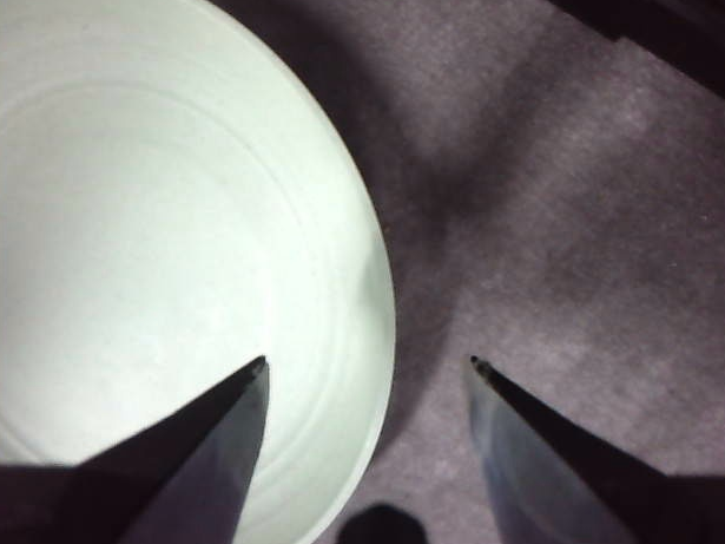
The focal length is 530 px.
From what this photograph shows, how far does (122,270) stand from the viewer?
0.621ft

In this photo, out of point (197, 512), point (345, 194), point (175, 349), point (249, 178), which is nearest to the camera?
point (197, 512)

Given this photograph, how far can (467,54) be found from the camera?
0.505 ft

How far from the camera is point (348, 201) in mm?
147

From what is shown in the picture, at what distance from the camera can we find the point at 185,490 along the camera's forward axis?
84mm

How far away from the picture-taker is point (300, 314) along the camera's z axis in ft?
0.59

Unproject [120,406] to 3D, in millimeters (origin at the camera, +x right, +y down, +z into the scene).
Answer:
(-90, 50, 202)

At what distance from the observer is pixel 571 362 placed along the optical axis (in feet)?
0.54

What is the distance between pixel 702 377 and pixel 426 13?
13.5cm

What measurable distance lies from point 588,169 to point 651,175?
0.02 m

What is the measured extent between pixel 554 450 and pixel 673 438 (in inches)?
4.00

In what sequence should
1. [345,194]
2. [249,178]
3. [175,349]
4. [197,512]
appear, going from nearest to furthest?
[197,512] < [345,194] < [249,178] < [175,349]

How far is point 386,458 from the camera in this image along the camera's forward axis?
0.19m

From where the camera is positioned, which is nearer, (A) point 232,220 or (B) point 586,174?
(B) point 586,174

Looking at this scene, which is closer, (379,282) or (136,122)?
(379,282)

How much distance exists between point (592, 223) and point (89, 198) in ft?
0.54

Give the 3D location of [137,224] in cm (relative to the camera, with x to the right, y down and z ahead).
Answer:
(-7.7, -1.6, 18.4)

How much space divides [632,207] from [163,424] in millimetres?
135

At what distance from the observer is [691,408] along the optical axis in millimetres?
161

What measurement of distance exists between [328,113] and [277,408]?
0.10 m

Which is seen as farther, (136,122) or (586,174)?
(136,122)

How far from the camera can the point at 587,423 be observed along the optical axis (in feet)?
0.55

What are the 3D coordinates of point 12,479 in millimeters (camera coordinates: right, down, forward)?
(-37, 22, 57)
